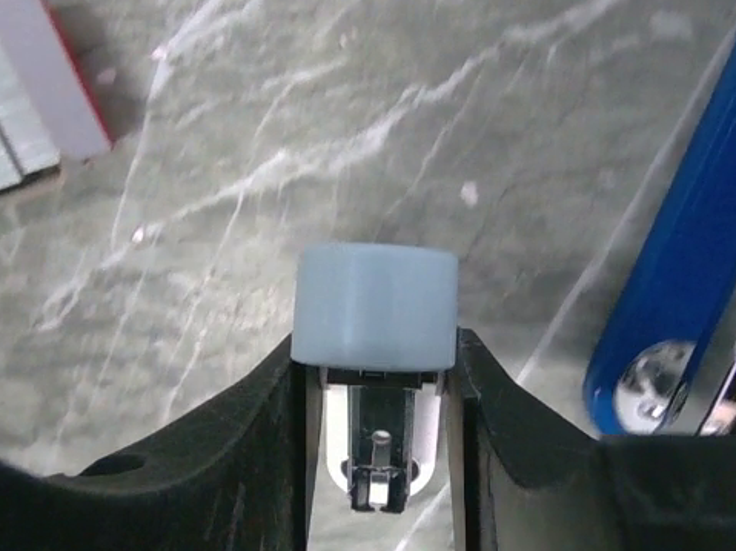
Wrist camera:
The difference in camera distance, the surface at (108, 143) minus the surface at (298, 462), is 0.8 inches.
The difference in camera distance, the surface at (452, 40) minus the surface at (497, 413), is 1.8 inches.
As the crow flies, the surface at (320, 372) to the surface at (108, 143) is 2.6 inches.
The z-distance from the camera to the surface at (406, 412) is 5.4 inches.
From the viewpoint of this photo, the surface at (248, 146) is 6.0 inches away.
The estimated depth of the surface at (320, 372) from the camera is 5.6 inches.
